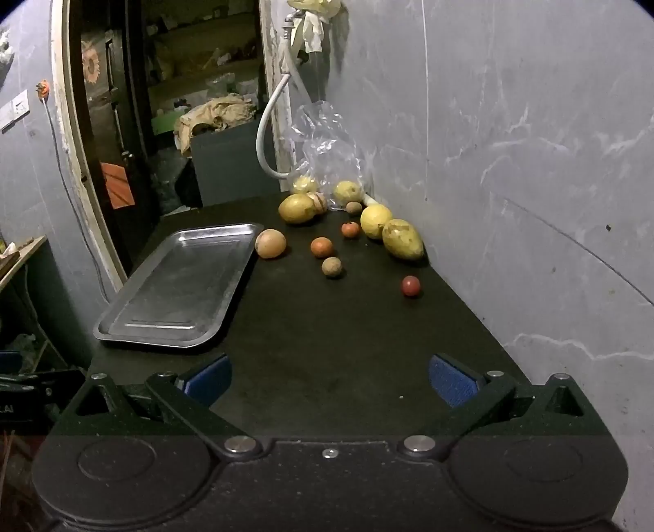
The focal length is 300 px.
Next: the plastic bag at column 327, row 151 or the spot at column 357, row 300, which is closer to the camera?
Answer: The spot at column 357, row 300
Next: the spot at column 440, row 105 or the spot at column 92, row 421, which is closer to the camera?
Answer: The spot at column 92, row 421
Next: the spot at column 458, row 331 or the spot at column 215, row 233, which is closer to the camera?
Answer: The spot at column 458, row 331
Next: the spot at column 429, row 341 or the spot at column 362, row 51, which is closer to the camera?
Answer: The spot at column 429, row 341
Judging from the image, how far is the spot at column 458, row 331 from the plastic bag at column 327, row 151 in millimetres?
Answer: Around 415 mm
